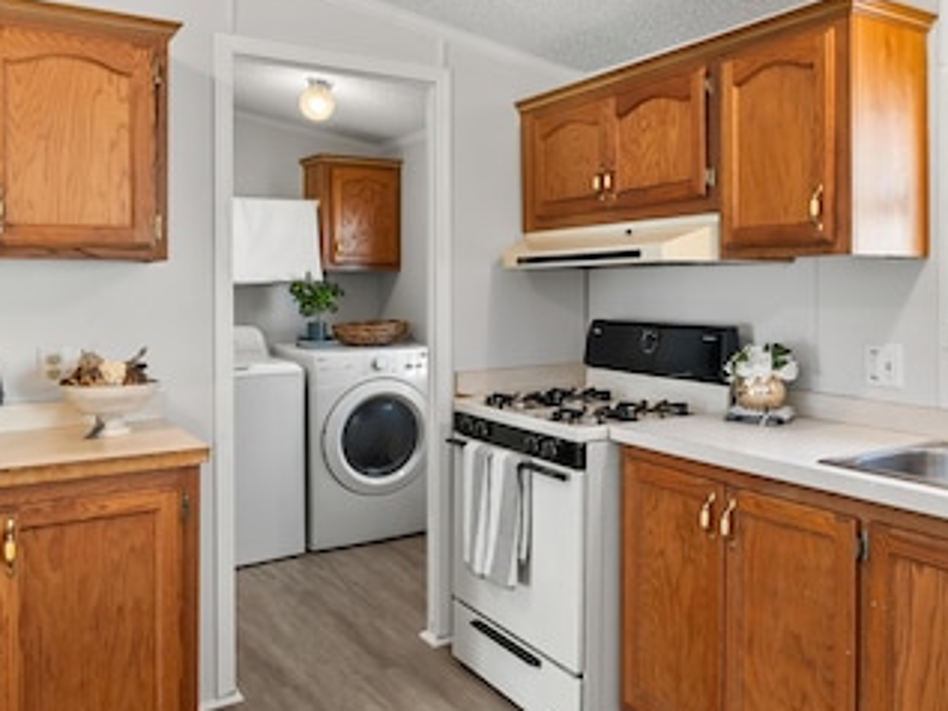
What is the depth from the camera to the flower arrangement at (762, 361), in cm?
280.9
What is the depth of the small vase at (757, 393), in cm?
277.5
